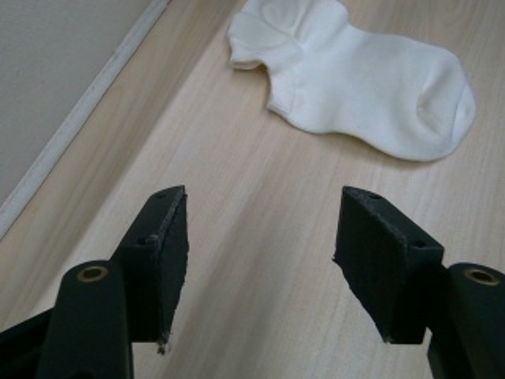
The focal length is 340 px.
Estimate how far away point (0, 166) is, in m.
0.152
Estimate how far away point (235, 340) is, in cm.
15.6
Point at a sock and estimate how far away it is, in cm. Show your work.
Pixel: (362, 84)
Opposite edges: (231, 25), (465, 131)
Size in pixels = √((465 - 231)² + (131 - 25)²) = 257 px
Actual size ≈ 15.2 cm
Distance from the camera = focal length × actual size / size in pixels = 340 × 15.2 / 257 = 20.1 cm
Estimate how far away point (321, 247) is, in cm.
17.2
